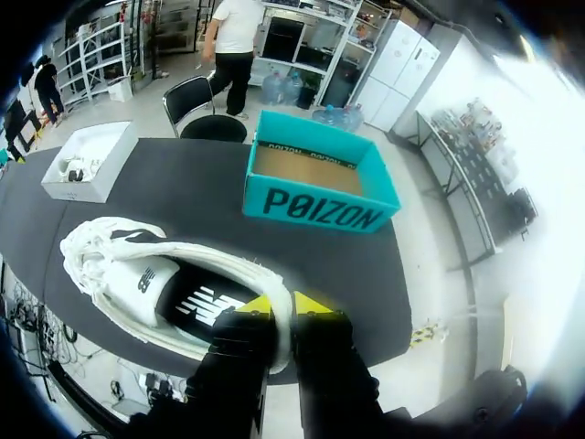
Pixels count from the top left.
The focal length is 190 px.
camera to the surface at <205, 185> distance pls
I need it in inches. 20.4
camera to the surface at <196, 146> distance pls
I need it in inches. 22.8
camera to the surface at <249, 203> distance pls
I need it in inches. 18.0
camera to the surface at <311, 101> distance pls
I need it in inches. 89.2
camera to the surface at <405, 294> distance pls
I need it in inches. 20.1
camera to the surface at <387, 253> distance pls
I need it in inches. 22.3
